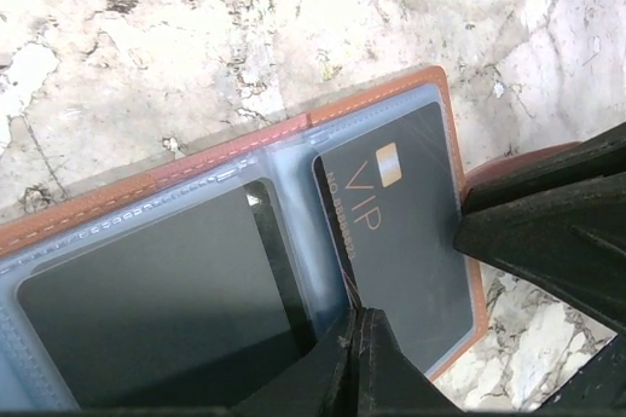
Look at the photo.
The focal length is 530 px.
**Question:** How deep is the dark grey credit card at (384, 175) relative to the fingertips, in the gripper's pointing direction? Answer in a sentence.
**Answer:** In the gripper's forward direction, the gap from the tips to the dark grey credit card at (384, 175) measures 0.035 meters.

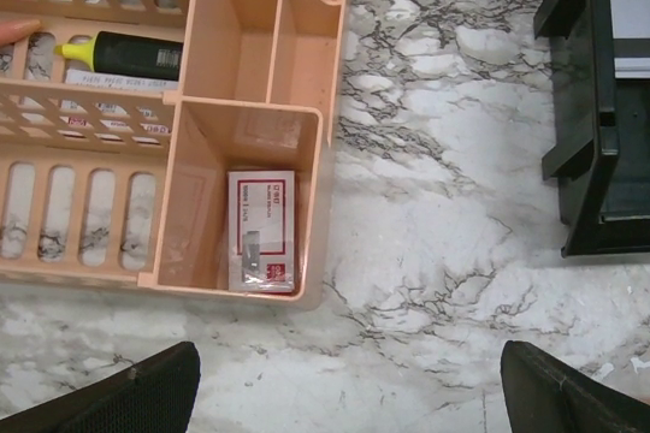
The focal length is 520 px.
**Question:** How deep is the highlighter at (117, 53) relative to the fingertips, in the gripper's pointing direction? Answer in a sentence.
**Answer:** In the gripper's forward direction, the gap from the tips to the highlighter at (117, 53) measures 0.211 meters.

